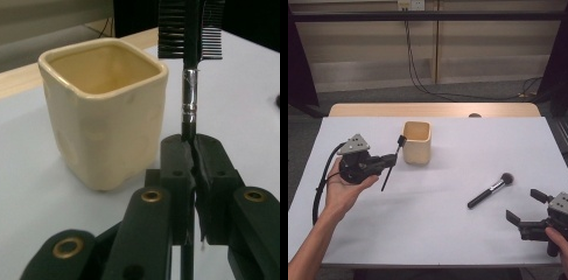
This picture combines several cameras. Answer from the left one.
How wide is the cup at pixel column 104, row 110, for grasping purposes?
4 in.

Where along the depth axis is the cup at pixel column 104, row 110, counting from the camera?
7 in.

